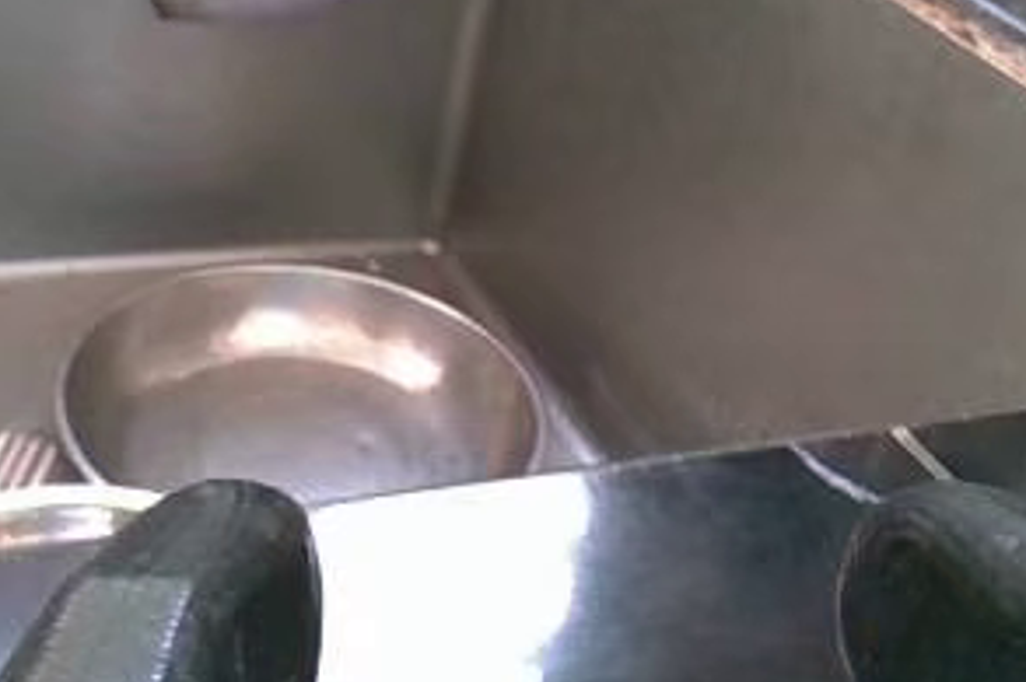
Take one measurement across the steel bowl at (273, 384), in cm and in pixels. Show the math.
Real size: about 17.1 cm
Edges: (64, 384), (530, 384)
Size in the image = 530 - 64 = 466 px
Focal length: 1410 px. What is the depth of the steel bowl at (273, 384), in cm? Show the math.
Distance from the camera = focal length * real size / size in the image = 1410 * 17.1 / 466 = 51.7 cm
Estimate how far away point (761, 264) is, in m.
0.455
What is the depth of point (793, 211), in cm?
44.1
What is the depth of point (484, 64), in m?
0.593
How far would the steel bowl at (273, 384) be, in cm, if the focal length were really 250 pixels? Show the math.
Distance from the camera = focal length * real size / size in the image = 250 * 17.1 / 466 = 9.2 cm
